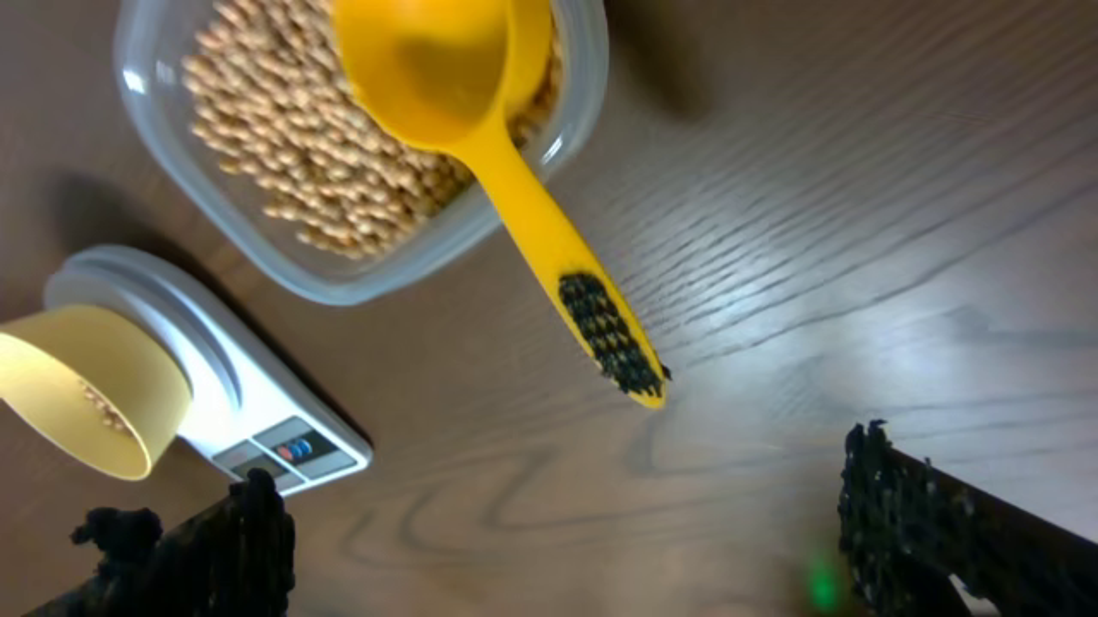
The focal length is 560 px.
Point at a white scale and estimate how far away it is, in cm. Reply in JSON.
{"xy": [261, 422], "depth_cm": 38.2}
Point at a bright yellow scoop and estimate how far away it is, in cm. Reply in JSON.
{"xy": [443, 57], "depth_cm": 16.9}
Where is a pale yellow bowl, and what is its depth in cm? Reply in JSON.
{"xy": [71, 345], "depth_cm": 29.6}
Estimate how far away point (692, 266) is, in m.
0.237
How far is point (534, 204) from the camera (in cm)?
15.8
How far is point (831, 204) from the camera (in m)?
0.204
